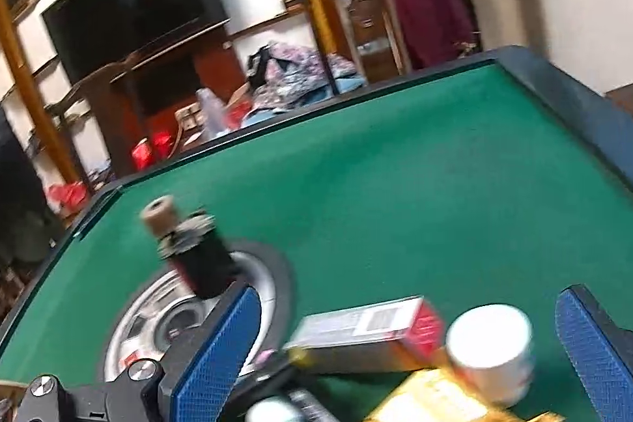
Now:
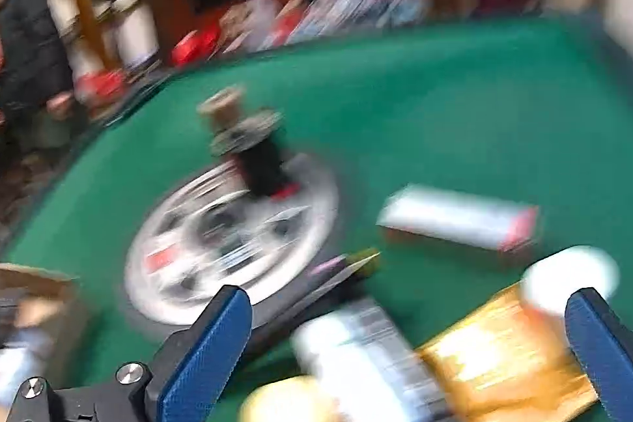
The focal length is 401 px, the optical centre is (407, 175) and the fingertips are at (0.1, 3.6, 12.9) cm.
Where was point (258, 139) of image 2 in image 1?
[195, 242]
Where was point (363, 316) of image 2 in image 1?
[306, 395]
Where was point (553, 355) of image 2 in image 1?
[491, 413]
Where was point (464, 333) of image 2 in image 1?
[399, 401]
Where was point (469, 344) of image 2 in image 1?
[406, 412]
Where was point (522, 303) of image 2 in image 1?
[451, 368]
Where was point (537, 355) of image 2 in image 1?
[475, 416]
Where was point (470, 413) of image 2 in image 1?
out of view
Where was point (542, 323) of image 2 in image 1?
[473, 383]
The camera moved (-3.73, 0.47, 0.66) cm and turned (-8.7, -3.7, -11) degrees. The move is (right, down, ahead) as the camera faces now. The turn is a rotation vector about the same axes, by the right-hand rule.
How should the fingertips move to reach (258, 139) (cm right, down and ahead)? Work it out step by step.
Same point in image 1: (195, 242)
Lens distortion: too large to triangulate
Estimated depth ≈ 31.1 cm
Right of the camera ≈ -12.2 cm
Down from the camera ≈ -3.0 cm
From the fingertips = (right, down, depth) - fingertips = (-12.2, -3.0, 31.1) - (0.1, 3.6, 12.9) = (-12.3, -6.6, 18.2) cm
If I closed now, would that point be between the fingertips? no
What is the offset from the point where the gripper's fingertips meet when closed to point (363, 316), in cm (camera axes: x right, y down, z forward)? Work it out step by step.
Same point in image 1: (306, 395)
Lens distortion: too large to triangulate
Estimated depth ≈ 20.4 cm
Right of the camera ≈ -2.3 cm
Down from the camera ≈ 7.5 cm
From the fingertips = (right, down, depth) - fingertips = (-2.3, 7.5, 20.4) - (0.1, 3.6, 12.9) = (-2.4, 3.9, 7.5) cm
If I closed now, would that point be between the fingertips? no
